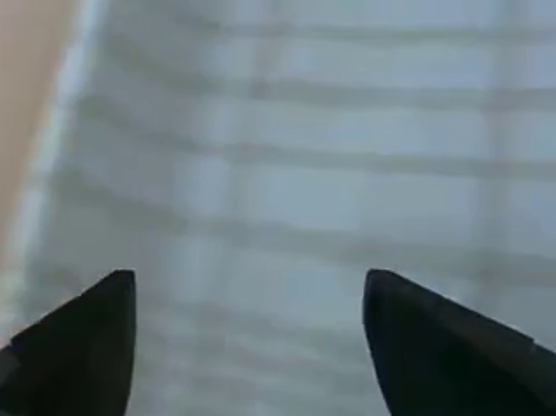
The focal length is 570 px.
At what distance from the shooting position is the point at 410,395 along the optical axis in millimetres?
92

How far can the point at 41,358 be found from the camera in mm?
67

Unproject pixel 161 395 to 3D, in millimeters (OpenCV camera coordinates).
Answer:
(-32, 51, 154)

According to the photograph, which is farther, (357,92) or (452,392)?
(357,92)

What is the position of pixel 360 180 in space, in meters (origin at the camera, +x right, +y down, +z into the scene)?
(0.023, -0.008, 0.166)

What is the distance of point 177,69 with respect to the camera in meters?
0.18

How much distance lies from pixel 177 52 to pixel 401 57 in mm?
69

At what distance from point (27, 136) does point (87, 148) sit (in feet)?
0.07

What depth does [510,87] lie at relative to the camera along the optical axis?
0.561 feet

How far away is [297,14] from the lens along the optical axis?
181 millimetres

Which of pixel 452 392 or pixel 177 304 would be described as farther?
pixel 177 304

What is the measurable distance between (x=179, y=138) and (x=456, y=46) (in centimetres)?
8.6

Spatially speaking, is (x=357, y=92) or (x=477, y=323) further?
(x=357, y=92)

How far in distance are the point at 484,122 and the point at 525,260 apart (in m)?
0.04

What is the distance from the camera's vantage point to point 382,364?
0.333 feet

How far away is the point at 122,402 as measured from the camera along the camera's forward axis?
0.301 ft

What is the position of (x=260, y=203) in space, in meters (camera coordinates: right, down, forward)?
(-0.006, -0.001, 0.166)

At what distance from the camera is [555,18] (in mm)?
176

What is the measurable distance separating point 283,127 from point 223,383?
7.5cm

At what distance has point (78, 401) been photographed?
0.07 metres

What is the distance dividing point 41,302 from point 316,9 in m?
0.12
